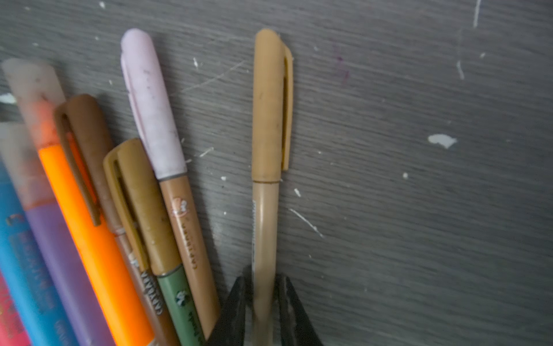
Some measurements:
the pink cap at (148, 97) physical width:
1.6 cm
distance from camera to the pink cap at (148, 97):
8.1 cm
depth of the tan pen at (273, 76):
7.8 cm
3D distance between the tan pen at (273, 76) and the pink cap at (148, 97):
5.2 cm
